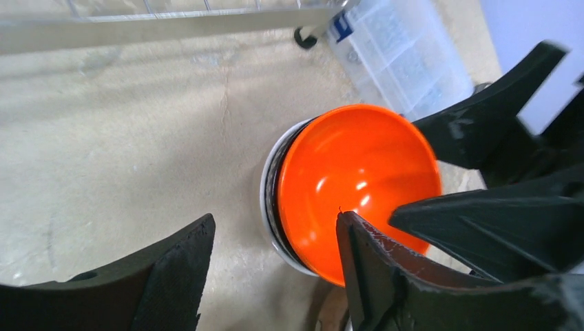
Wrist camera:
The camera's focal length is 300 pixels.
### How far should you strafe to line up with the orange bowl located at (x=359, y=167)? Measure in inches. Round it. Digits only. Count right as positive.
2

